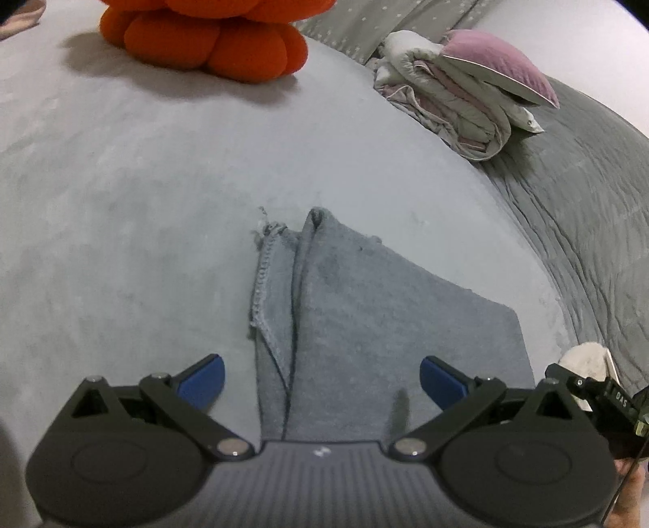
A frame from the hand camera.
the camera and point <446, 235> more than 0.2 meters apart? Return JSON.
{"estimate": true}

